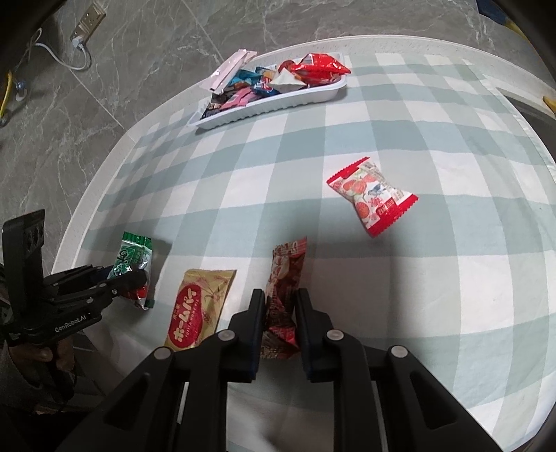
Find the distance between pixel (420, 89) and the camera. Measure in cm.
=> 19.7 centimetres
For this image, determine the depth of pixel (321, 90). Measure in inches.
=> 8.4 inches
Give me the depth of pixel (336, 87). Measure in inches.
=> 8.1 inches
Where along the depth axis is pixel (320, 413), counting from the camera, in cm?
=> 9.7 centimetres
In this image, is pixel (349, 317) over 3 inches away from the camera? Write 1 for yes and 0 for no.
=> 1
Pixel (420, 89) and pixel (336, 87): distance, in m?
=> 0.136 metres
